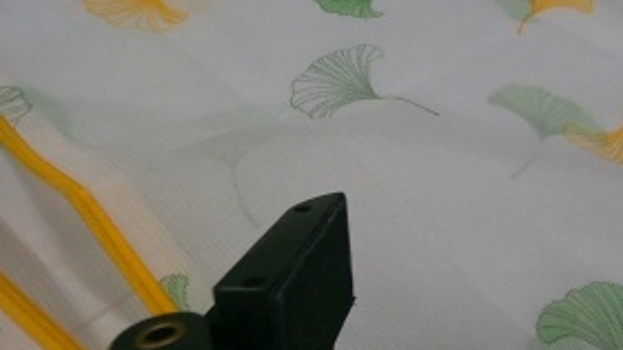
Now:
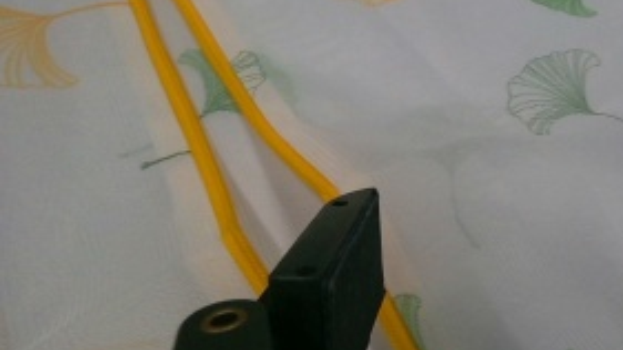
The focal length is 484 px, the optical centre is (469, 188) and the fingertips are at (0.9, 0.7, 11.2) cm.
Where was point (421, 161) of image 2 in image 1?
[200, 160]
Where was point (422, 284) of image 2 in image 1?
[191, 265]
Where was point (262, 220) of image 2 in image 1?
[24, 241]
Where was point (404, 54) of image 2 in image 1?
[188, 70]
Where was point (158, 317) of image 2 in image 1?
out of view
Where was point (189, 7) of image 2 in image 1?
out of view
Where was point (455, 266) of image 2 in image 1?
[228, 244]
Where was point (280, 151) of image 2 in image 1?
[44, 174]
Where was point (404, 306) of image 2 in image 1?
[171, 287]
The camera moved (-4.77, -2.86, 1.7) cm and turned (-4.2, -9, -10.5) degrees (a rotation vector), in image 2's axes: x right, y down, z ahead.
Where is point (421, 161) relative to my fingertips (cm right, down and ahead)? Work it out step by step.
Match in image 1: (200, 160)
Lens distortion: small
With the camera's turn undone = (200, 160) rotated by (4.2, 9, 10.5) degrees = (302, 88)
Parallax in x = 302 - 421 = -119 px
Pixels from centre = 302 - 469 = -167 px
Depth = (focal length × move right - pixels from centre × move ahead) / parallax = (484 × (-4.77) - (-167) × 1.7) / (-119) = (-2308.68 - (-283.9)) / (-119) = -2024.78 / (-119) = 17.0 cm
Right of the camera = (x - centre x) × depth / focal length = (421 - 469) × 17.0 / 484 = -1.7 cm
Down from the camera = (y - centre y) × depth / focal length = (161 - 188) × 17.0 / 484 = -0.9 cm
From the fingertips = (right, down, depth) - fingertips = (-1.7, -0.9, 17.0) - (0.9, 0.7, 11.2) = (-2.6, -1.6, 5.8) cm
Would closing now pinch that exact spot? no
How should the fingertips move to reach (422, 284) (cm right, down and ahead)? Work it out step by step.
Match in image 1: (191, 265)
Lens distortion: small
With the camera's turn undone = (191, 265) rotated by (4.2, 9, 10.5) degrees = (280, 184)
Parallax in x = 280 - 422 = -142 px
Pixels from centre = 280 - 469 = -189 px
Depth = (focal length × move right - pixels from centre × move ahead) / parallax = (484 × (-4.77) - (-189) × 1.7) / (-142) = (-2308.68 - (-321.3)) / (-142) = -1987.38 / (-142) = 14.0 cm
Right of the camera = (x - centre x) × depth / focal length = (422 - 469) × 14.0 / 484 = -1.4 cm
Down from the camera = (y - centre y) × depth / focal length = (284 - 188) × 14.0 / 484 = 2.8 cm
From the fingertips = (right, down, depth) - fingertips = (-1.4, 2.8, 14.0) - (0.9, 0.7, 11.2) = (-2.3, 2.1, 2.8) cm
Would closing now pinch that exact spot? no
